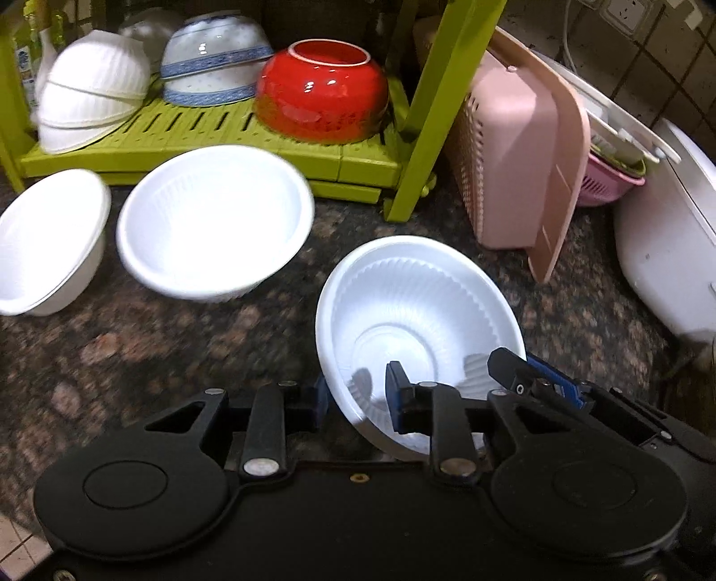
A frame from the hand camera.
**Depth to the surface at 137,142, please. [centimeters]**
21.9 cm

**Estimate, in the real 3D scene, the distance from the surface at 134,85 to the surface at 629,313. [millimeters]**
594 mm

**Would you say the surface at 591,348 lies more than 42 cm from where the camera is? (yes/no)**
no

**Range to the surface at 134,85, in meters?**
0.206 m

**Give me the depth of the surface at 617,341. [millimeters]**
289 mm

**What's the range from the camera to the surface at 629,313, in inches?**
12.6 in

